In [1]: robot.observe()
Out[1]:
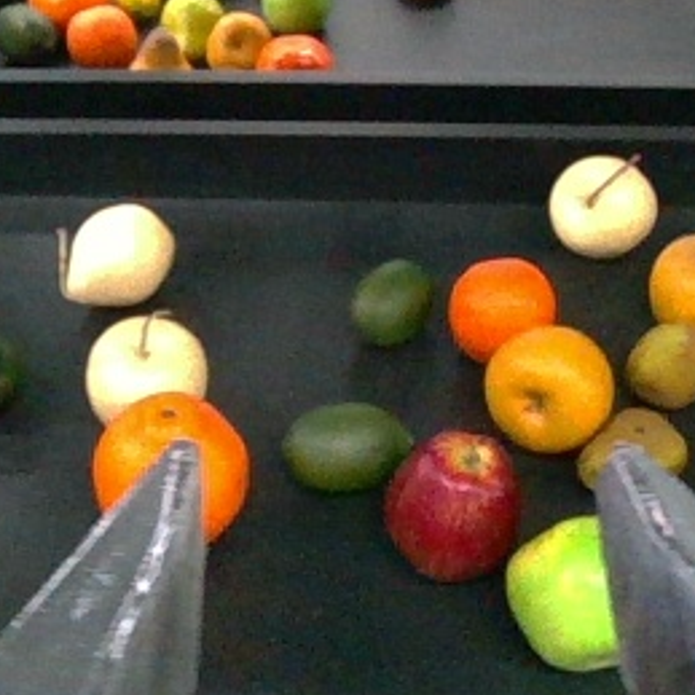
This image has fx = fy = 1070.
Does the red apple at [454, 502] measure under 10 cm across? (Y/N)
Y.
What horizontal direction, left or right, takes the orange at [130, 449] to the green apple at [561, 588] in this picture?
right
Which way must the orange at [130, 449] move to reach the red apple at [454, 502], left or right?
right
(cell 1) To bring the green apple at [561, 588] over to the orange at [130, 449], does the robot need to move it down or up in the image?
up
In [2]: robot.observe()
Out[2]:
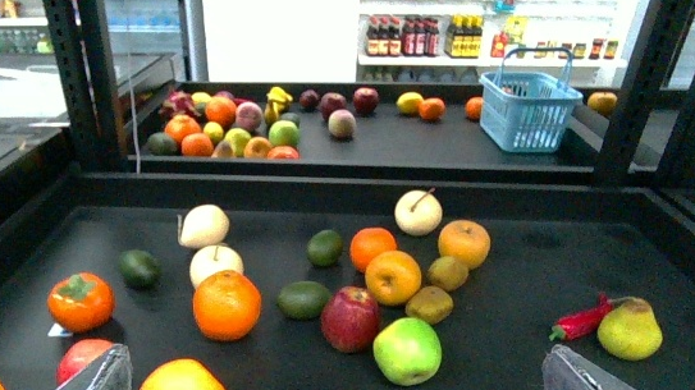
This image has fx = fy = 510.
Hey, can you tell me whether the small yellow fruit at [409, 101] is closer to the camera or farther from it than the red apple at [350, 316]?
farther
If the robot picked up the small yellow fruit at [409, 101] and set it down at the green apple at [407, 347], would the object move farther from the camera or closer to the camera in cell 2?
closer
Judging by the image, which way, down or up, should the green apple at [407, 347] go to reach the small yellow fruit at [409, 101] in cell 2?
up
